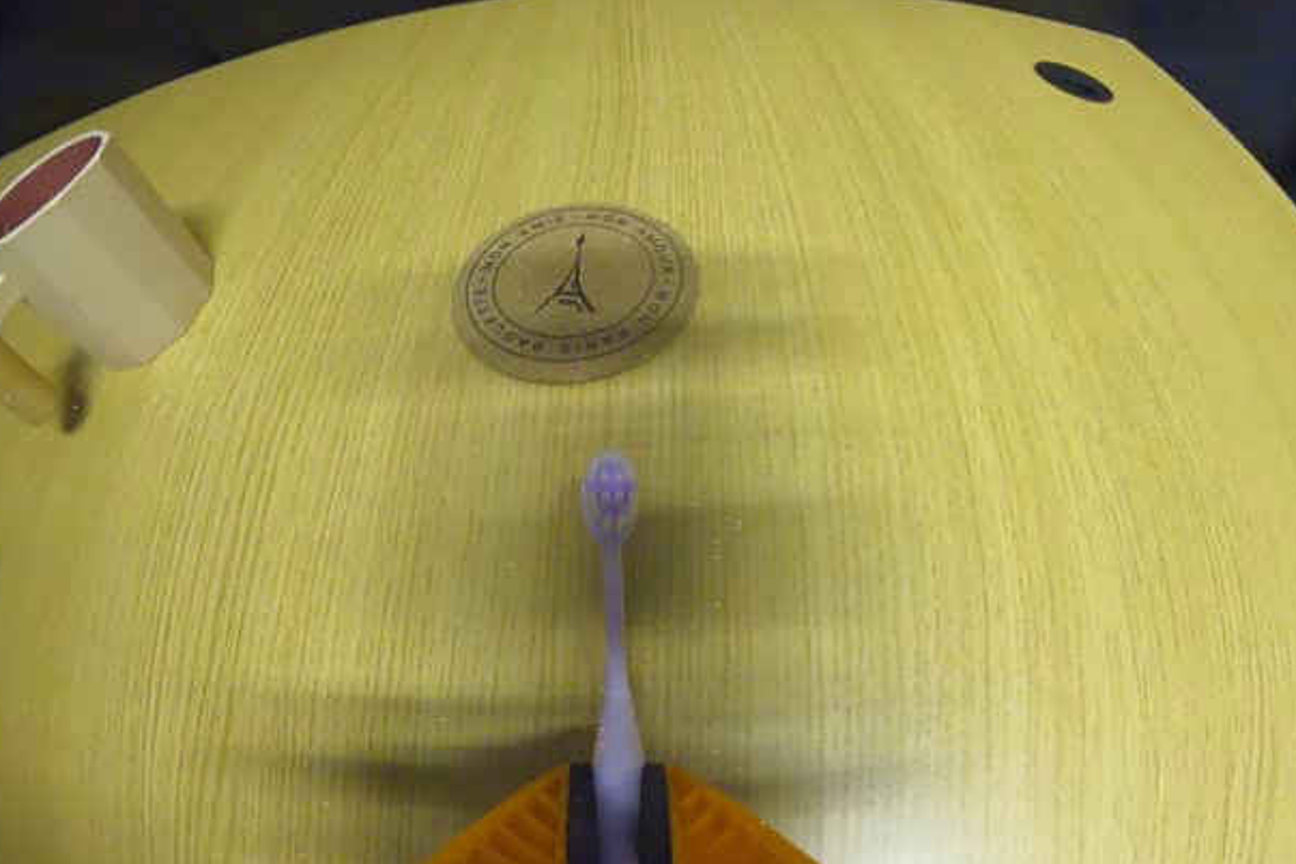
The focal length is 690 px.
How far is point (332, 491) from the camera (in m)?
0.224
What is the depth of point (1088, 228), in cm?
23.7
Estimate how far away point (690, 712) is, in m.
0.179
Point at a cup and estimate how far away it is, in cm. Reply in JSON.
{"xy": [84, 246], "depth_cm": 19.8}
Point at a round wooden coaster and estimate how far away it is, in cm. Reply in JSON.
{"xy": [581, 282], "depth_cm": 24.8}
